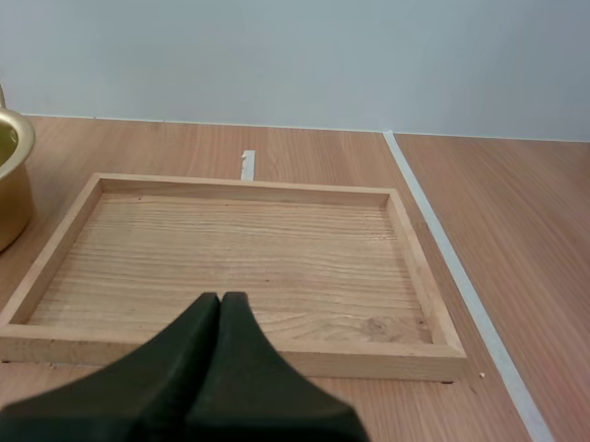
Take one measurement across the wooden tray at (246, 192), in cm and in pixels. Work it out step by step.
Real size ≈ 26.1 cm
Edge pixels: (32, 266), (438, 286)
Size in pixels = √((438 − 32)² + (286 − 266)²) = 406 px
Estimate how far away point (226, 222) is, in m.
0.32
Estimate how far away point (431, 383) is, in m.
0.22
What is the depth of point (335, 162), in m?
0.41
